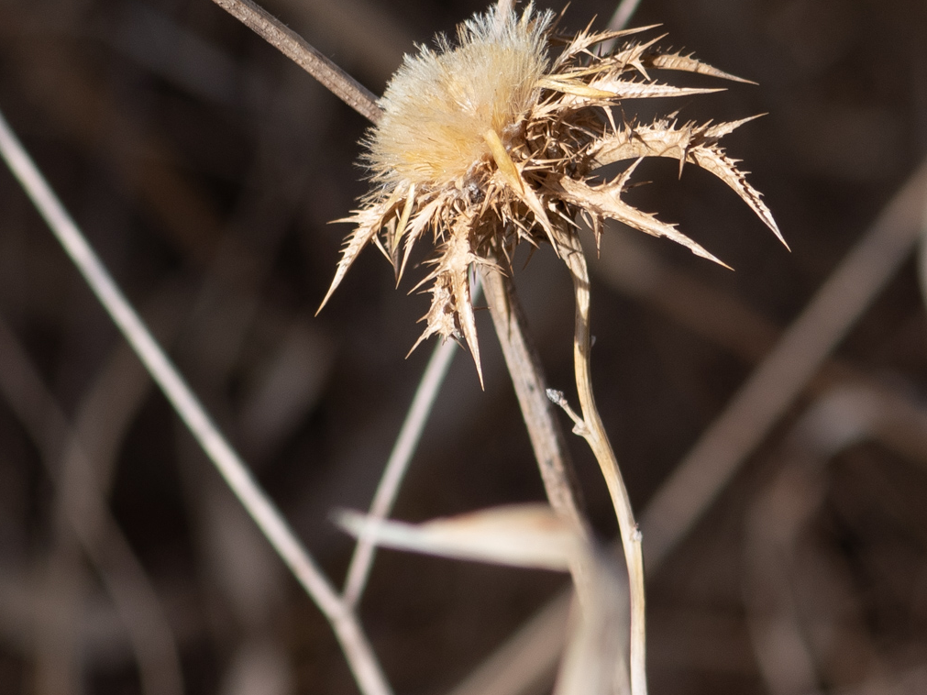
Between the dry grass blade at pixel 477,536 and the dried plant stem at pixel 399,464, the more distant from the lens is the dried plant stem.
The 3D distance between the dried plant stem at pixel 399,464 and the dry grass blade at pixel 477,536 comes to 3.5 centimetres.
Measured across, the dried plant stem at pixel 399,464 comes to 0.2 centimetres.
